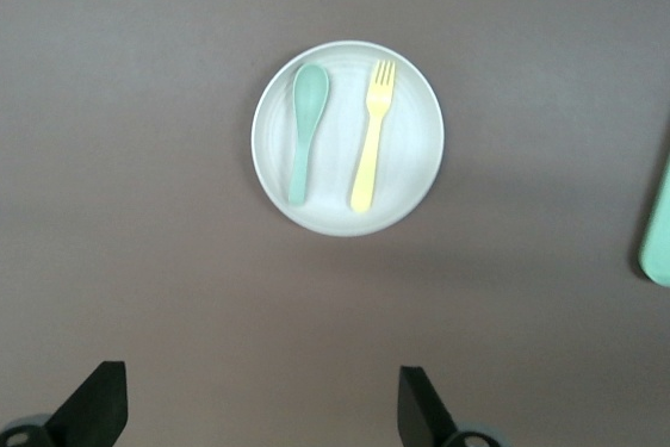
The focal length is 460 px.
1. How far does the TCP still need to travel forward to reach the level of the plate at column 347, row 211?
356 millimetres
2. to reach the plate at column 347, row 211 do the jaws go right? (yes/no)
yes
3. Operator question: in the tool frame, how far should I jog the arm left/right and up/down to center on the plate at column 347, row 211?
71 millimetres to the right, 38 millimetres up
